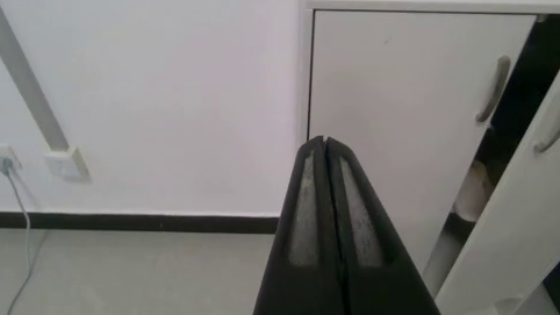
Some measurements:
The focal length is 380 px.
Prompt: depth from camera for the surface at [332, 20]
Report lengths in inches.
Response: 16.5 inches.

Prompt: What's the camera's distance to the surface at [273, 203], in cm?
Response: 104.1 centimeters.

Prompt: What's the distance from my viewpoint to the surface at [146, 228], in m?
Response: 1.109 meters.

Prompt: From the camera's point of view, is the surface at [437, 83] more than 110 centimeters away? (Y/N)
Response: N.

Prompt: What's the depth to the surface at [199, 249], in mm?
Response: 1078 millimeters.

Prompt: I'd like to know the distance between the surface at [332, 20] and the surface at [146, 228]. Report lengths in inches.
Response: 35.2 inches.

